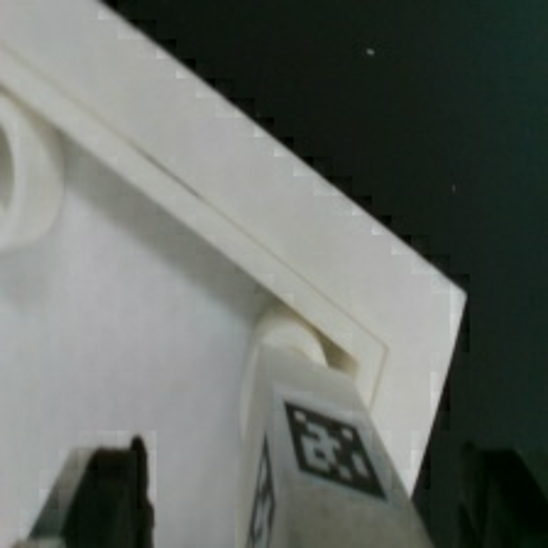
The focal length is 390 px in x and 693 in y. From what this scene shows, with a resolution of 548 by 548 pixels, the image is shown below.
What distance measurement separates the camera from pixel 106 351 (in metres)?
0.156

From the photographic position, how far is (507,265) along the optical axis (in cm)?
15.8

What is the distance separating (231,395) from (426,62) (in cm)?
10.8

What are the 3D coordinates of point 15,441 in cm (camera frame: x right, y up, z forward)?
(-10.7, -4.0, 15.8)

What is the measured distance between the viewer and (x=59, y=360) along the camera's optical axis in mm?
156

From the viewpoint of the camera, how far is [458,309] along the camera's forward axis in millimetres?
131

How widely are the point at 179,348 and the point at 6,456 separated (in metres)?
0.076

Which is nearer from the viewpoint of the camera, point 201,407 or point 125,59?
point 125,59

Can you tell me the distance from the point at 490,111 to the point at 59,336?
0.588 ft

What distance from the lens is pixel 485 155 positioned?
0.155m

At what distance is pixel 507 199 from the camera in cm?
15.7

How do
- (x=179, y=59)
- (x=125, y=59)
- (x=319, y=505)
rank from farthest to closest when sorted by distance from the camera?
(x=179, y=59), (x=125, y=59), (x=319, y=505)

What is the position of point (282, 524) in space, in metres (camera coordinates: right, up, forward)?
(0.001, -0.026, 0.070)

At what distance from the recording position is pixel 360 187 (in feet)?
0.510

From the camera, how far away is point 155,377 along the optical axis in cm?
15.7

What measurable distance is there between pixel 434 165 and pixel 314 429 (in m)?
0.095

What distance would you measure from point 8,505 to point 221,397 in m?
0.092

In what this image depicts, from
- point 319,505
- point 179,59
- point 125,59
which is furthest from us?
point 179,59

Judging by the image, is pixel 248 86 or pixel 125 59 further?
pixel 248 86

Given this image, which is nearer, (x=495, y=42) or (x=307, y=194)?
(x=307, y=194)

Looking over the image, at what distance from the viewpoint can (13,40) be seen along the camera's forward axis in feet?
0.410

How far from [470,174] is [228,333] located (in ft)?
0.341

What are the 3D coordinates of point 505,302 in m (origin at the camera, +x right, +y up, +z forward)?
(0.093, -0.008, 0.159)
